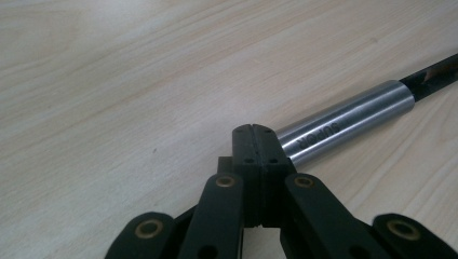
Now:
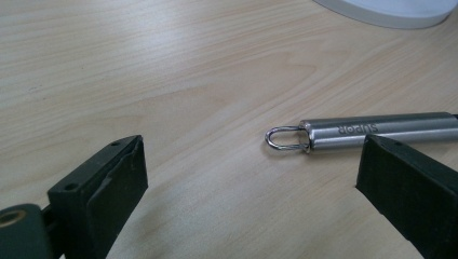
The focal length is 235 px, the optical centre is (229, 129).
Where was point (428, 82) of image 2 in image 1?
out of view
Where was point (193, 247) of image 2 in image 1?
[138, 130]
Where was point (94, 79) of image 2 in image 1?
out of view
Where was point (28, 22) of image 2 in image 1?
out of view
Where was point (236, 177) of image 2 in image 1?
[181, 72]
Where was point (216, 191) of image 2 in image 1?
[161, 83]
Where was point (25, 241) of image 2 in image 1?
on the gripper
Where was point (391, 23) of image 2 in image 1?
out of view
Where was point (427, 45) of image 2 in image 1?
out of view
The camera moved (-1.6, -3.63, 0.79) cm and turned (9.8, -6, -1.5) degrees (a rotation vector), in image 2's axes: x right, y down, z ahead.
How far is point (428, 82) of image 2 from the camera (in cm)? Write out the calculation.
Same point in image 1: out of view, so can't triangulate
Estimated depth ≈ 19.1 cm
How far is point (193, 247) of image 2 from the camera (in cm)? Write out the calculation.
Same point in image 1: (138, 130)
Lens distortion: small
Corrected for the turn = (138, 130) rotated by (-9.8, 6, 1.5) degrees = (164, 168)
Parallax in y = 168 - 247 = -79 px
Pixels from centre = 168 - 129 = 39 px
Depth = (focal length × move down - pixels from centre × move ahead) / parallax = (235 × (-3.63) - 39 × 0.79) / (-79) = (-853.05 - 30.81) / (-79) = -883.86 / (-79) = 11.2 cm
